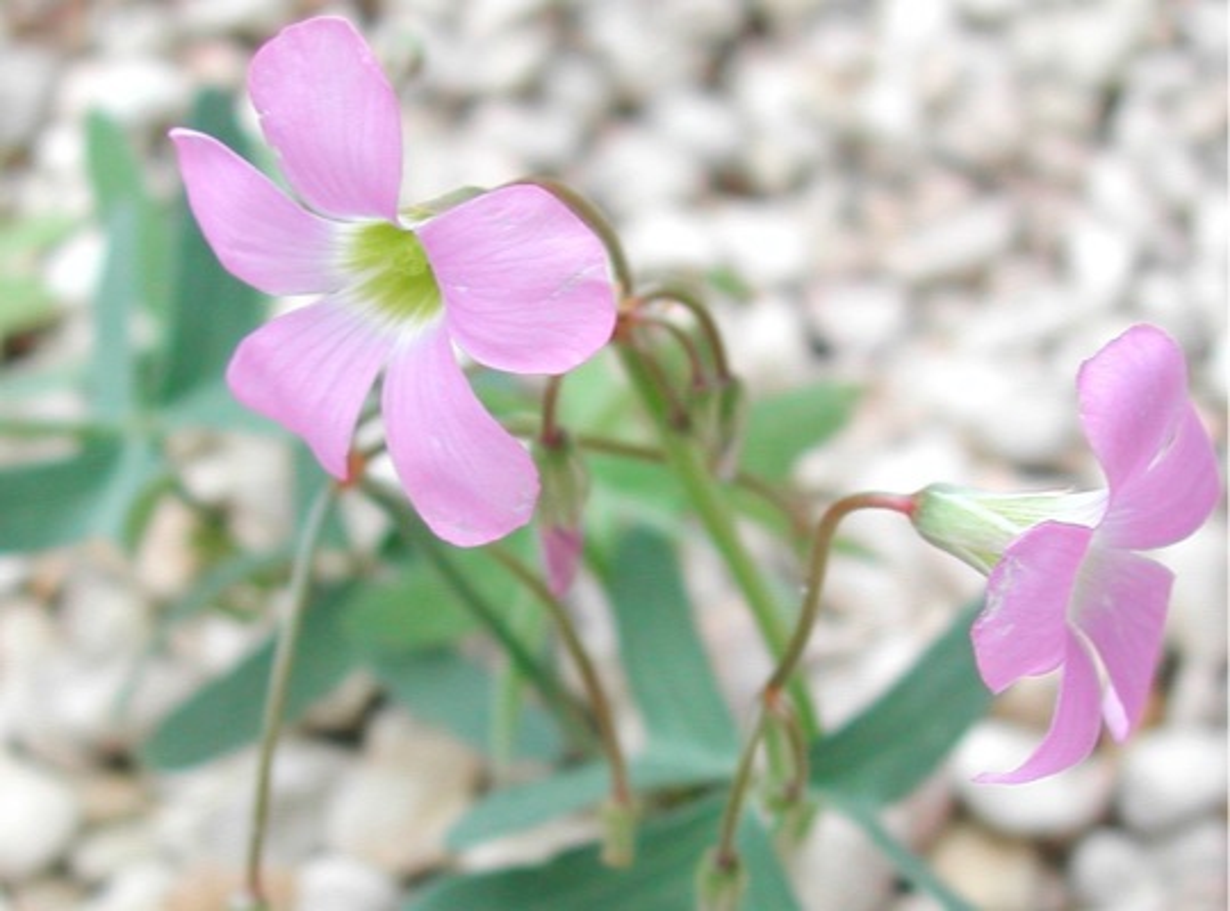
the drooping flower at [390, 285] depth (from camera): 13.7 cm.
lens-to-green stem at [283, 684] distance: 15.0 cm.
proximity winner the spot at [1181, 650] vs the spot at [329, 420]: The spot at [329, 420].
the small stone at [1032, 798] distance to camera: 19.3 cm.
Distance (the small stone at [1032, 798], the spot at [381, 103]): 8.9 cm.
